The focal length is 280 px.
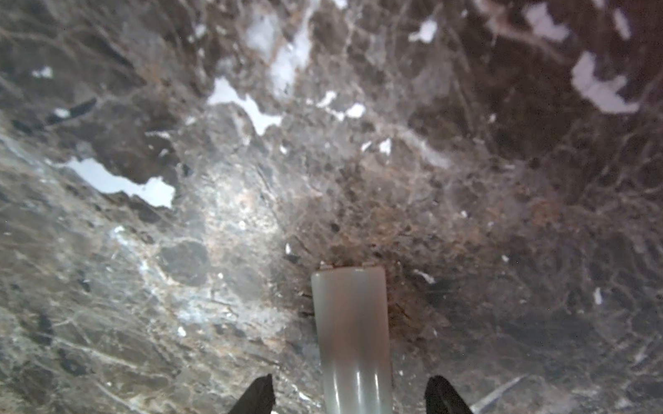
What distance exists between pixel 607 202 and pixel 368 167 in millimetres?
71

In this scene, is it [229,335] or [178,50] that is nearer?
[178,50]

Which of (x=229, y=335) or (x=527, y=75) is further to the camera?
(x=229, y=335)

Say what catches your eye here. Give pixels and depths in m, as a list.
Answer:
- small pale cover [353, 345]: 0.095 m

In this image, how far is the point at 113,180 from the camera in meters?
0.089

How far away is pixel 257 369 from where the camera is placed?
0.340 feet

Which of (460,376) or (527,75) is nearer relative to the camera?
(527,75)

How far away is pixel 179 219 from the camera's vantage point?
9.0cm

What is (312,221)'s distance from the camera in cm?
8.7

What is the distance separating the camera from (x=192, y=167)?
8.6 centimetres

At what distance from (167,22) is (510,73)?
8.8cm

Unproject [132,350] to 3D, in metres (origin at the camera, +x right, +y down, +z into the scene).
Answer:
(-0.075, 0.051, 0.106)

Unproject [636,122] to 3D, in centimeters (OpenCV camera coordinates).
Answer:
(8.2, -2.1, 7.2)

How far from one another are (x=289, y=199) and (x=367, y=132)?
2.9 centimetres

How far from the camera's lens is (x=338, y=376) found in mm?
98

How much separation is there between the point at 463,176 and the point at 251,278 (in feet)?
0.240

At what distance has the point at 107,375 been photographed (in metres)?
0.110

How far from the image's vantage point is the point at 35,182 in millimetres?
91
